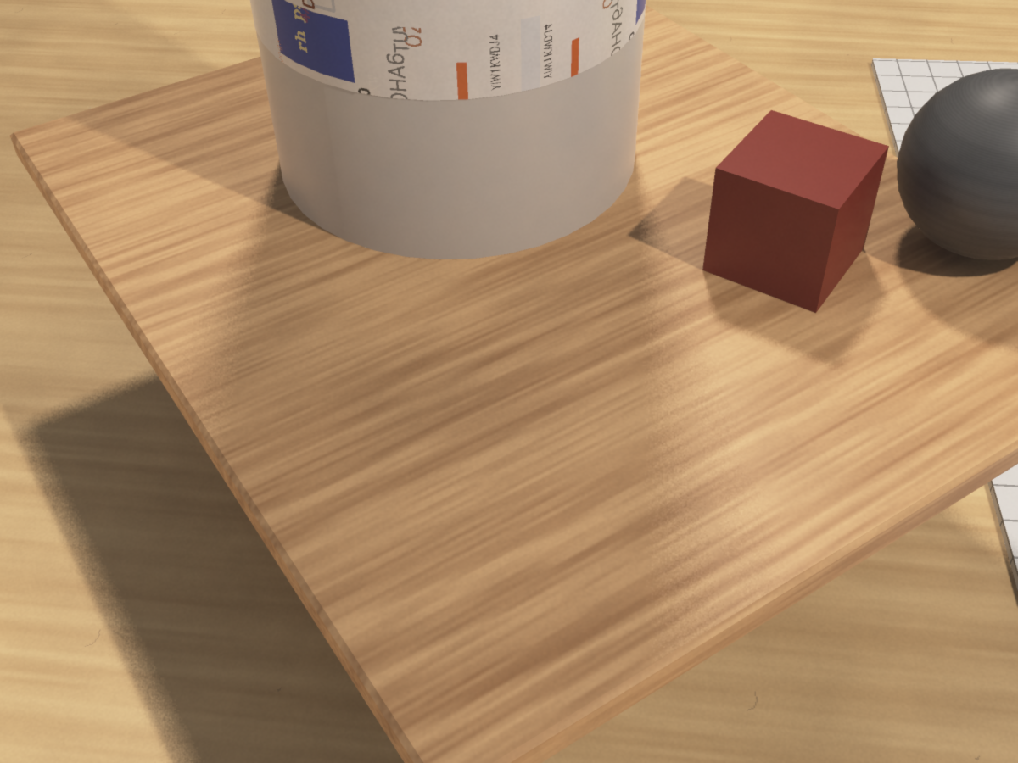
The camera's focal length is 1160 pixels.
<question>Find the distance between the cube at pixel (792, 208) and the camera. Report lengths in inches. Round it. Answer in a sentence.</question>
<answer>The camera is separated from the cube at pixel (792, 208) by 9 in.</answer>
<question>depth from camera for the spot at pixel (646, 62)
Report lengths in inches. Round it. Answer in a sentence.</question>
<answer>Looking through the camera, the spot at pixel (646, 62) is about 13 in away.</answer>
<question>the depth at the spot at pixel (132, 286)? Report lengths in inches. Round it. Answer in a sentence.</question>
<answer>Seen from the camera, the spot at pixel (132, 286) lies at a depth of 10 in.</answer>
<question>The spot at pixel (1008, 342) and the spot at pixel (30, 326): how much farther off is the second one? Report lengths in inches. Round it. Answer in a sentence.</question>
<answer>The front-to-back separation from the spot at pixel (1008, 342) back to the spot at pixel (30, 326) is 5 in.</answer>
